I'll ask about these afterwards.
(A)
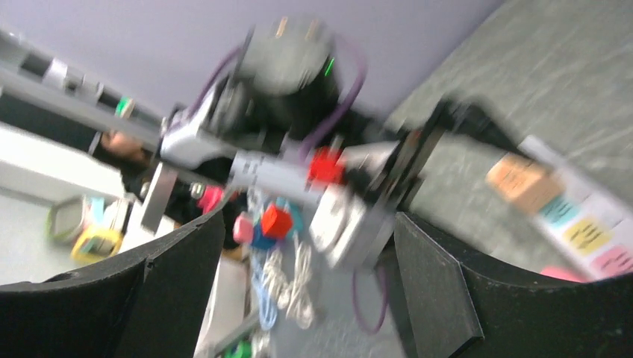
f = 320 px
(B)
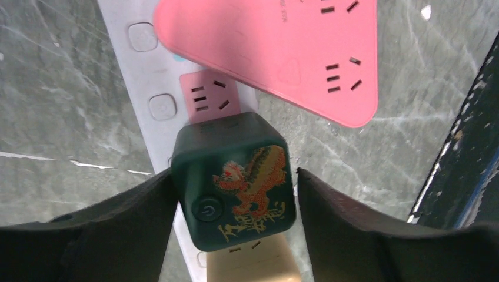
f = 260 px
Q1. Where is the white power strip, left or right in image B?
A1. left

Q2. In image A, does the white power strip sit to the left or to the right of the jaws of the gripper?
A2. right

